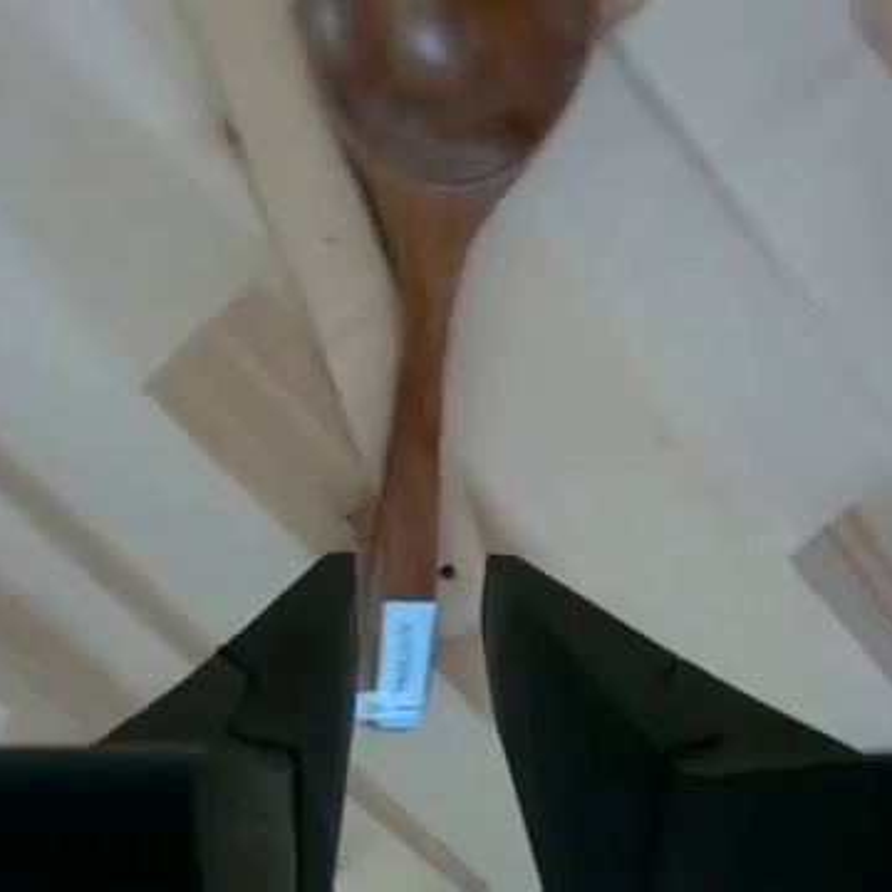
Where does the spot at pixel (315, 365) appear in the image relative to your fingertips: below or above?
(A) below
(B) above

B

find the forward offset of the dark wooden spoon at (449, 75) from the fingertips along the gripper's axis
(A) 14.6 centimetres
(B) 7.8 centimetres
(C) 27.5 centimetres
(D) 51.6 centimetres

B

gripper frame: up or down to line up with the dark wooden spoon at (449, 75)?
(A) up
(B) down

A

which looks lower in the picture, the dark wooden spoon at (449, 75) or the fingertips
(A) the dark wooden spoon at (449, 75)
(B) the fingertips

B

